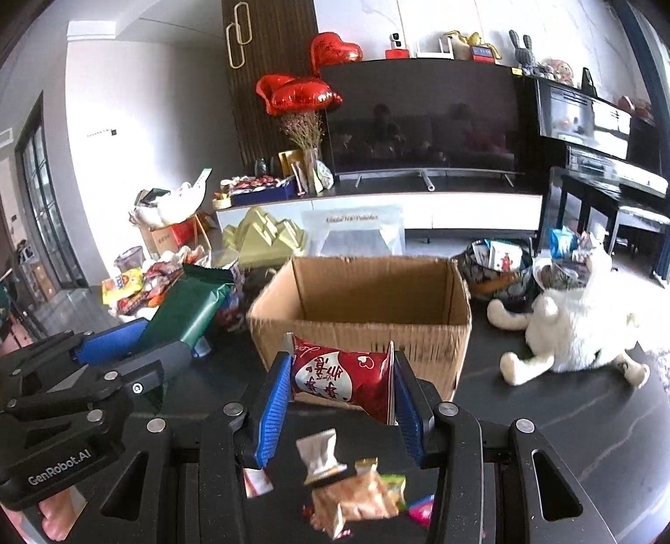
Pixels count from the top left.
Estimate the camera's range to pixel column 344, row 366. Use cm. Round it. Depth: 10 centimeters.
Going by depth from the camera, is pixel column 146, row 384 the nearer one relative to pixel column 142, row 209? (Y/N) Y
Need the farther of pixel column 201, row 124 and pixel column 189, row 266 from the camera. Pixel column 201, row 124 is the more distant one.
